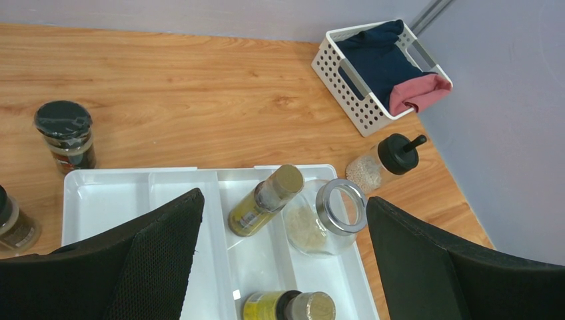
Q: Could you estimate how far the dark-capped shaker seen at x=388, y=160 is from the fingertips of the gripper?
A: 32.0 cm from the fingertips.
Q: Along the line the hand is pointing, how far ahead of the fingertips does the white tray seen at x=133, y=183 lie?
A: 12.1 cm forward.
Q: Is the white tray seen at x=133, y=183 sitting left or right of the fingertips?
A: My answer: left.
